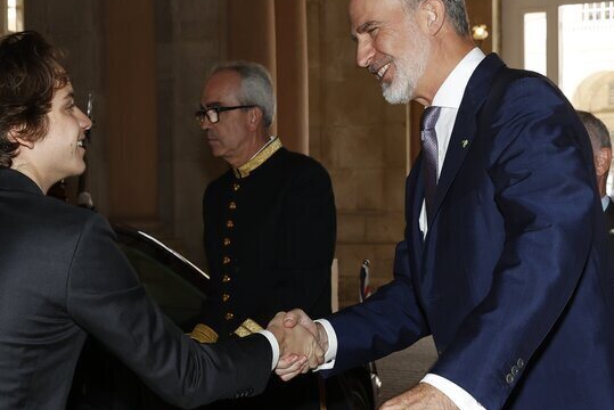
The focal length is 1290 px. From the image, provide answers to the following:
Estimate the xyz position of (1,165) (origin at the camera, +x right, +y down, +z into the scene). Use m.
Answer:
(-0.62, -0.08, 2.58)

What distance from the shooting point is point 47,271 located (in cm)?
240

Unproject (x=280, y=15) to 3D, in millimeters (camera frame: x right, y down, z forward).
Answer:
(-277, -1985, 13568)

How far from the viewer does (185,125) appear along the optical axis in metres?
11.5

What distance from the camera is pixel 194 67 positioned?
11.5m

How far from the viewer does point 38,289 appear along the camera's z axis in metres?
2.40

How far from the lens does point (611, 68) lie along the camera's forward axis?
6420 cm

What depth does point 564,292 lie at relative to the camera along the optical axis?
2524mm

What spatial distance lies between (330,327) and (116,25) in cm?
829

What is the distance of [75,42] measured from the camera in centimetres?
1124

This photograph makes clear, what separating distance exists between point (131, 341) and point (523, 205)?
0.82 m

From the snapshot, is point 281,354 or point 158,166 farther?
point 158,166

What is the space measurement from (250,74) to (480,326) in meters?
2.40

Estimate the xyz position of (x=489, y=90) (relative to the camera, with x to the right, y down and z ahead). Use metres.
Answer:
(0.40, -0.25, 2.91)

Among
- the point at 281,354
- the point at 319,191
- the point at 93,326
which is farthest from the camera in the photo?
the point at 319,191

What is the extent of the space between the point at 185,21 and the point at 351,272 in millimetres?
7683

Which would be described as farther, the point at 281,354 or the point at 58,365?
the point at 281,354

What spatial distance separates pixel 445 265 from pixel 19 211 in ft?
3.13

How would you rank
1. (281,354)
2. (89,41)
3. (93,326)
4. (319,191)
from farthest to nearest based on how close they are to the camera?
(89,41) > (319,191) > (281,354) > (93,326)

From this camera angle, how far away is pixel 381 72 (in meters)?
3.12

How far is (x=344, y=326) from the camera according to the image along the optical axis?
3.40 meters

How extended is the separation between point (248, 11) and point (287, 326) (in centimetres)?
851

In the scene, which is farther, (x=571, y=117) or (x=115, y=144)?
(x=115, y=144)
